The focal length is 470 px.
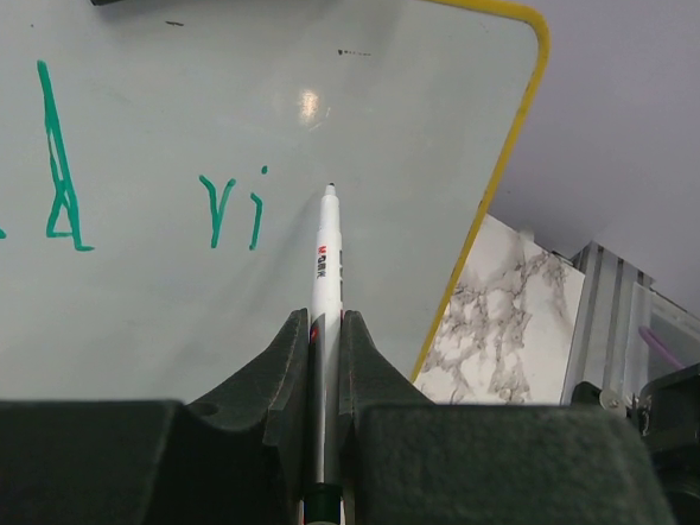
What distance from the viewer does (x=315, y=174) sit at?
21.7cm

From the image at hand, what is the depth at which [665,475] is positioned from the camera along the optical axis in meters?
0.28

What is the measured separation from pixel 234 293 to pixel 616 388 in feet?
1.38

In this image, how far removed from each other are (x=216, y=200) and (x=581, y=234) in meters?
0.52

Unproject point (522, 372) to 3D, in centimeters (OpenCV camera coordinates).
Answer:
(16.6, 10.6, 44.6)

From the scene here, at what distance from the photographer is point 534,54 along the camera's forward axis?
0.740 ft

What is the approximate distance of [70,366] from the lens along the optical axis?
0.22 metres

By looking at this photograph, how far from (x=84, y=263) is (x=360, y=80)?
0.461ft

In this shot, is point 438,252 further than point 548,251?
No

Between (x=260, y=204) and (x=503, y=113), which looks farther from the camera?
(x=503, y=113)

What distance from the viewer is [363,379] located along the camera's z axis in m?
0.09

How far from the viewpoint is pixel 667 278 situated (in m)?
0.57

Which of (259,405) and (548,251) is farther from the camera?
(548,251)

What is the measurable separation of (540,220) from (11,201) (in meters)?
0.57

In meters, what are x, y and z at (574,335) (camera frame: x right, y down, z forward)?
(0.241, 0.078, 0.496)

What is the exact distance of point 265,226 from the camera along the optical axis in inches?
8.75

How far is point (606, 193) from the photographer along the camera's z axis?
537mm

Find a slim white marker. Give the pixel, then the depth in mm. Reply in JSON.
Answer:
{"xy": [328, 247], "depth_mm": 167}
